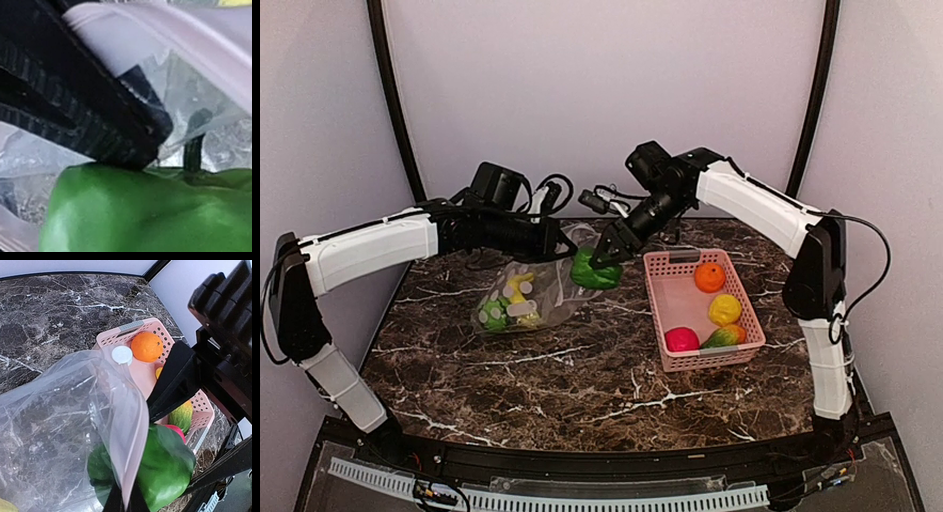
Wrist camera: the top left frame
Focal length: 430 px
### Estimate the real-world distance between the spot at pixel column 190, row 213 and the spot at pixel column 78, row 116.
Straight line: 2.7 cm.

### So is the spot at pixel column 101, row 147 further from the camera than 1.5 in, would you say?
Yes.

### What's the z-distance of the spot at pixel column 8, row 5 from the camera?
Close to 6.5 cm.

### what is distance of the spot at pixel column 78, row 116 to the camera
7.8 cm.

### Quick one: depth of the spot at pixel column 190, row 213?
I'd say 7.7 cm.

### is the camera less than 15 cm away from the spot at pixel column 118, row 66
Yes.

